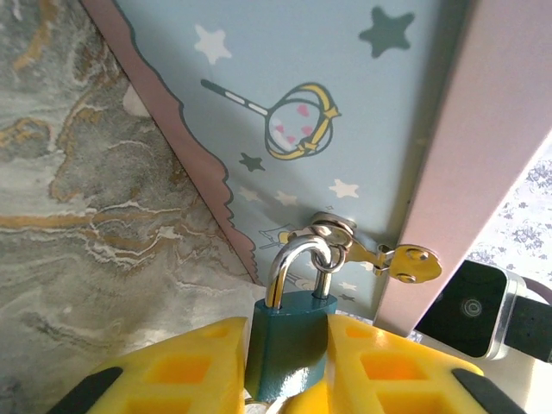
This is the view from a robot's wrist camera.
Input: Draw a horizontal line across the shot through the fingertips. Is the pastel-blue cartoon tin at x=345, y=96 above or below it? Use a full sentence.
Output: In the shot, the pastel-blue cartoon tin at x=345, y=96 is above the fingertips.
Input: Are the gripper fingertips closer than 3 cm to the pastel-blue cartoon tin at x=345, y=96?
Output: Nope
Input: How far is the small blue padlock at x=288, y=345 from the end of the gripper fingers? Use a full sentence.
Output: The distance from the fingertips to the small blue padlock at x=288, y=345 is 0.7 cm.
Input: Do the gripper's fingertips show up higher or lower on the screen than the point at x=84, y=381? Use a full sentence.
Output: The gripper's fingertips are higher in the camera image.
